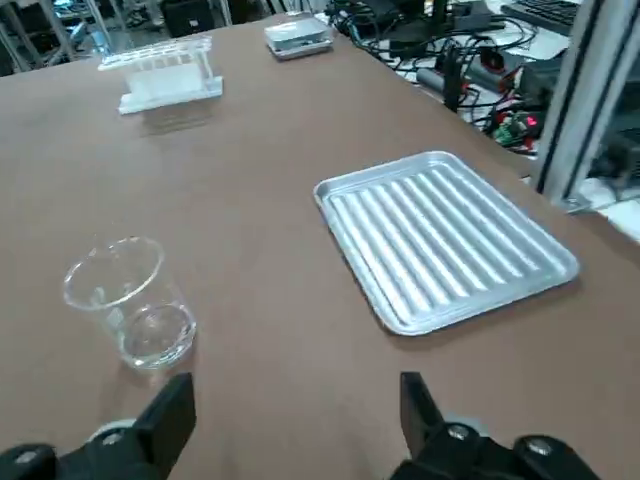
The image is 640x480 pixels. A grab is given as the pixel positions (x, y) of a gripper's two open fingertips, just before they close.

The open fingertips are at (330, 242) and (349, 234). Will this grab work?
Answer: Yes

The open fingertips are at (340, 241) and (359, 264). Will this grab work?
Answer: No

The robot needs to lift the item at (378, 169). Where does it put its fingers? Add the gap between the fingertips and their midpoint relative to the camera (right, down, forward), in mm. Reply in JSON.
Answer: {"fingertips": [[335, 256], [363, 247]], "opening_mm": 33, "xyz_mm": [31, 12, 424]}

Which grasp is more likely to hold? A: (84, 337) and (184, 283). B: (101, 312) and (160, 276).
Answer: A

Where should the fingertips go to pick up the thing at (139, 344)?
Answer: [[83, 329], [179, 269]]

